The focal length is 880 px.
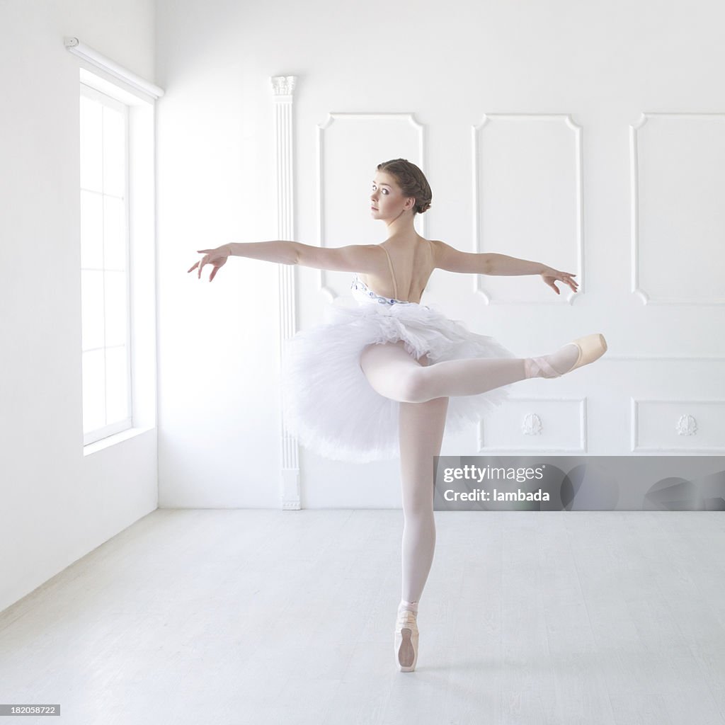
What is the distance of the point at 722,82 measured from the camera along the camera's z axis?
495 cm

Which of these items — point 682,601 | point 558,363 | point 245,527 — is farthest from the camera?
point 245,527

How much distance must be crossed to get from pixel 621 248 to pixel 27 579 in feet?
11.7

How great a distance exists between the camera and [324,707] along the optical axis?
101 inches

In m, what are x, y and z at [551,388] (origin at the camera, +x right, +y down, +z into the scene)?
(1.11, 0.15, 5.12)

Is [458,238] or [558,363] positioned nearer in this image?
[558,363]

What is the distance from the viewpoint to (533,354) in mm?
5145

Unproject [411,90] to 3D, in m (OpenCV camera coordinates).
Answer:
(0.29, -1.57, 5.07)

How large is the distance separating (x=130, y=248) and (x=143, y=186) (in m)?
0.37

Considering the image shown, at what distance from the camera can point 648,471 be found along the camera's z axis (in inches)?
200

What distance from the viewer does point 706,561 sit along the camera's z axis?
404 cm

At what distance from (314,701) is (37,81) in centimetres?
279

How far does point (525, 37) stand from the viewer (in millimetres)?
5016

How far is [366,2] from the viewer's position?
5.05m

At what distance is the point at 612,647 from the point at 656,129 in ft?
10.4

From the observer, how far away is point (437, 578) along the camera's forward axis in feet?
12.5

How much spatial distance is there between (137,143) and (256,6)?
41.5 inches

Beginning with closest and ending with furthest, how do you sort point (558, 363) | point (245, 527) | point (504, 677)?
point (558, 363) < point (504, 677) < point (245, 527)

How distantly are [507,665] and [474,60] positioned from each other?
3495mm

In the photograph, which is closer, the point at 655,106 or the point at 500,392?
the point at 500,392

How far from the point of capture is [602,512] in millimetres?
5020

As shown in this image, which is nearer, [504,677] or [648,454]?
[504,677]

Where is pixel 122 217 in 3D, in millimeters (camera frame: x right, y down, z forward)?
(-1398, -842, 5094)
